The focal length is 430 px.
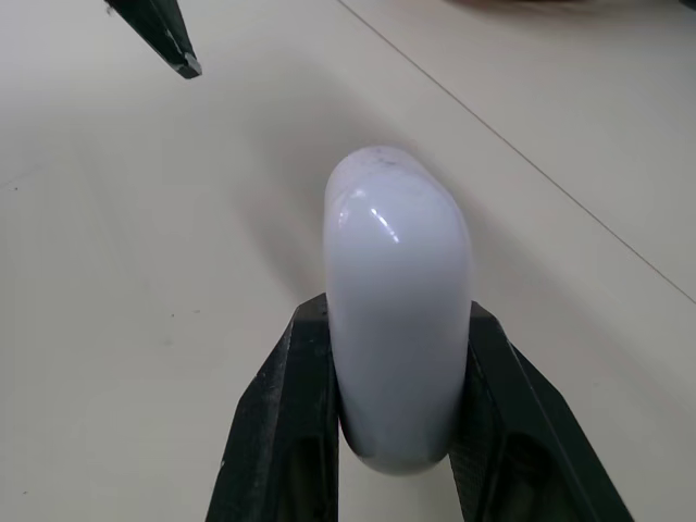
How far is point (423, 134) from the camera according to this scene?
10.65 inches

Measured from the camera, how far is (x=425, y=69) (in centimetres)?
31.8

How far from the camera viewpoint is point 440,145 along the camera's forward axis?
265mm

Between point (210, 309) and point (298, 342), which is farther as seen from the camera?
point (210, 309)

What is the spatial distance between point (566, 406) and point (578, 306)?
0.155m

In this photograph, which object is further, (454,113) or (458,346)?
(454,113)

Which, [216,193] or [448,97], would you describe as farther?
[448,97]

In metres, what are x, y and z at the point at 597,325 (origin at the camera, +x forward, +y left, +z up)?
(0.190, -0.112, -0.028)

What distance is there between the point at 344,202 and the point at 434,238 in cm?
1.5

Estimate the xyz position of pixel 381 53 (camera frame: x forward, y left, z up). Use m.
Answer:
(0.327, -0.024, 0.163)

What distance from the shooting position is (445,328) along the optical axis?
0.201ft

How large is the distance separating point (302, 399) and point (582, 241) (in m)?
0.209

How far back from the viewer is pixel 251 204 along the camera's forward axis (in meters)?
0.217

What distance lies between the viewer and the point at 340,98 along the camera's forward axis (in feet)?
0.945

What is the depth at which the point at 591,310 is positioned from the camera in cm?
19.5

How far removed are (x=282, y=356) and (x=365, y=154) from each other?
38mm

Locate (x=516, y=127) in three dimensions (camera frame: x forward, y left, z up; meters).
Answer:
(0.280, -0.110, 0.091)

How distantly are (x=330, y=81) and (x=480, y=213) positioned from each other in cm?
15.0

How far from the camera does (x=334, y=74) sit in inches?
12.05

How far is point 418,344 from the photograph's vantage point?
0.060 metres

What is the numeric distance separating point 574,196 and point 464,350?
216 millimetres

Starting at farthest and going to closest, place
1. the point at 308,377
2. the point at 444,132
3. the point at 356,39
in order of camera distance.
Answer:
the point at 356,39, the point at 444,132, the point at 308,377

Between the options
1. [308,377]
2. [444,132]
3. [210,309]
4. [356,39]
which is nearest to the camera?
[308,377]
